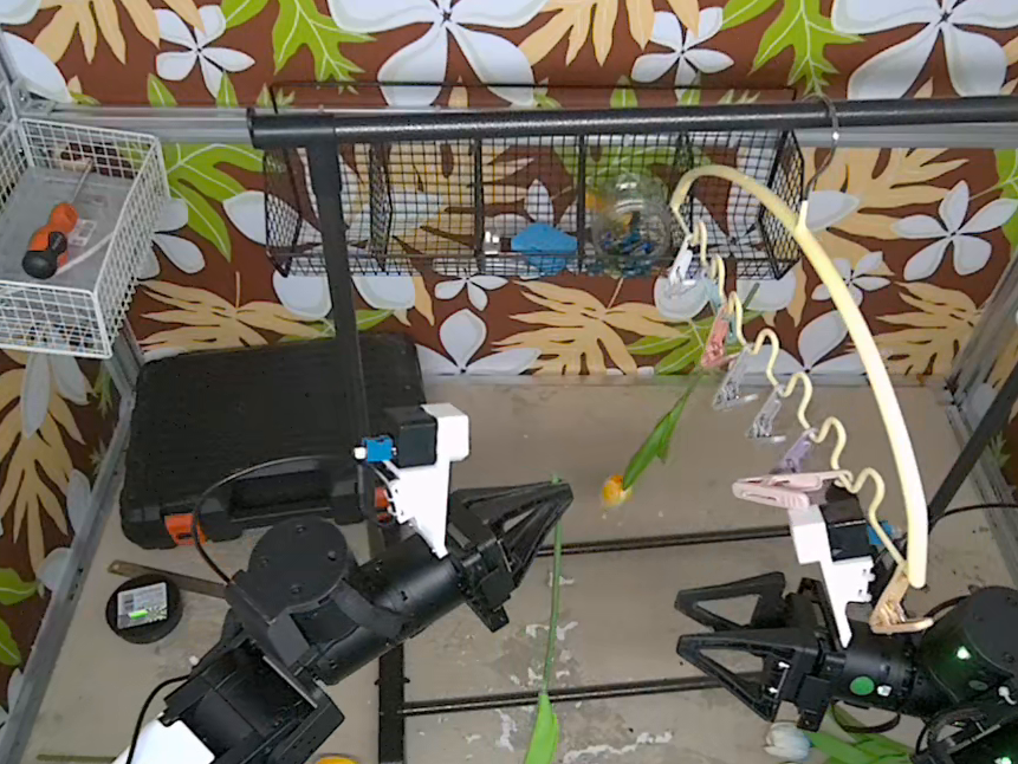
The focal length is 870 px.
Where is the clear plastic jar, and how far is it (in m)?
(633, 230), 0.989 m
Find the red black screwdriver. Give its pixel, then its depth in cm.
(47, 250), 81.3 cm
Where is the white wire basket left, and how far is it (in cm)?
(37, 235), 81.5 cm
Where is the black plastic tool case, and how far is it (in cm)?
(188, 470), 102.7 cm
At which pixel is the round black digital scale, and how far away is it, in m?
(154, 609), 0.976 m
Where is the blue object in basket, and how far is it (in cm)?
(542, 245), 96.5 cm
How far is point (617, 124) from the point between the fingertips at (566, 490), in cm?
23.8
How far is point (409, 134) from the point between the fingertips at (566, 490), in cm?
25.2
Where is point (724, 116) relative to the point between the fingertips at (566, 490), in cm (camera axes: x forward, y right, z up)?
-8.4, 8.8, 22.6
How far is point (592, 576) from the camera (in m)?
1.036
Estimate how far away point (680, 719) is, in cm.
92.3
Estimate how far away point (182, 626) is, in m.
0.992
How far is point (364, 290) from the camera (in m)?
1.160
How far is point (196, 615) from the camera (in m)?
1.000
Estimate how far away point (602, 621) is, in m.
0.997
